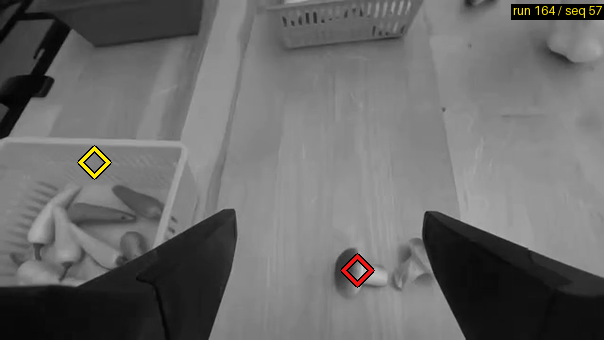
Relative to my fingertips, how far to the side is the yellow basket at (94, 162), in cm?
17.1 centimeters to the left
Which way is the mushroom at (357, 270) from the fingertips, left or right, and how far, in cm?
2.3 centimeters to the right
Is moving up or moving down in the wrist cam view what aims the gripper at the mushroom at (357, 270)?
down
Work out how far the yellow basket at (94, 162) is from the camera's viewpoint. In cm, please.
23.2 centimeters
